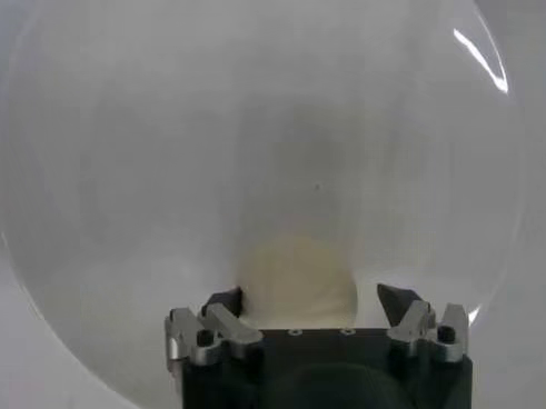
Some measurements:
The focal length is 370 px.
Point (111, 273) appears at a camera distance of 21.2 cm.
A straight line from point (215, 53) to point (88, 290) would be 15.2 cm long.
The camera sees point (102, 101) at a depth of 20.5 cm.
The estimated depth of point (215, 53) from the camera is 21.5 cm.
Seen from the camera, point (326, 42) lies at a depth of 22.3 cm.
